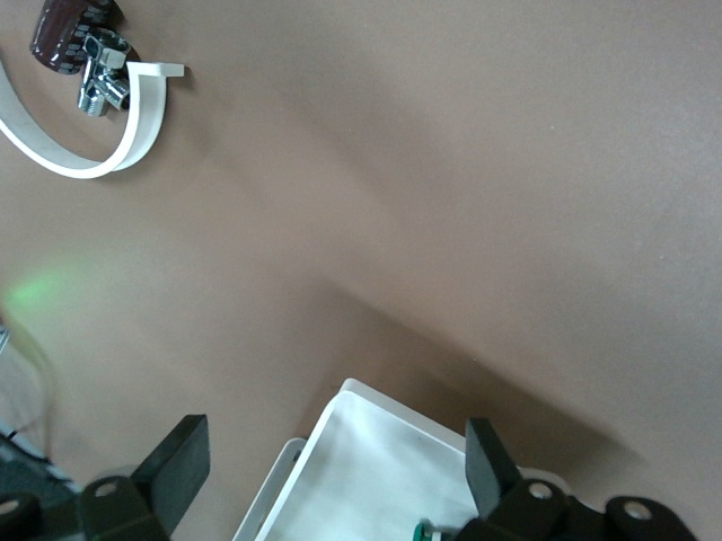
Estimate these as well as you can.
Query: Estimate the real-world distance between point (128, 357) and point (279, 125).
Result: 31.3 cm
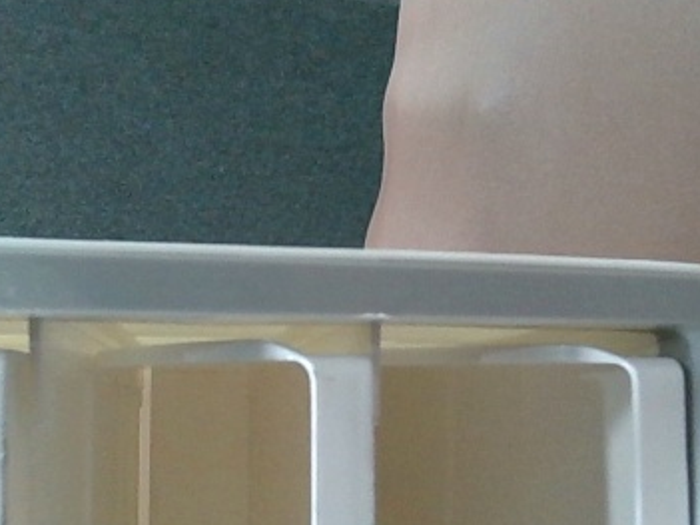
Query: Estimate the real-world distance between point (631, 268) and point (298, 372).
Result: 14.8 cm
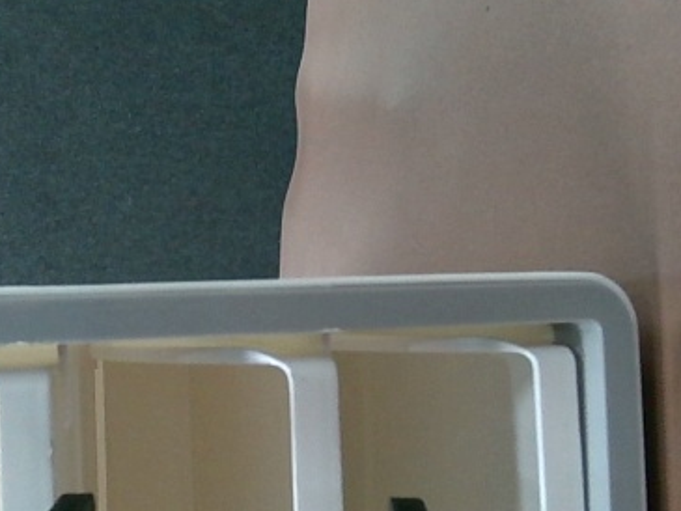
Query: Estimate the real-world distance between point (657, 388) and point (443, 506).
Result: 9.8 cm
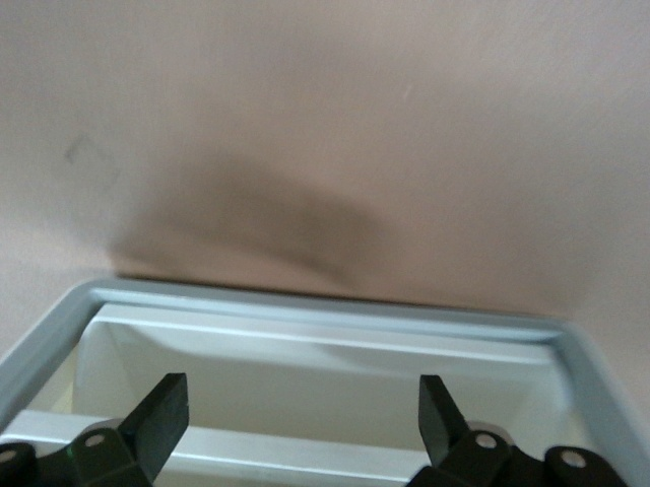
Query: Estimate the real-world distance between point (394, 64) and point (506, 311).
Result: 14.8 cm
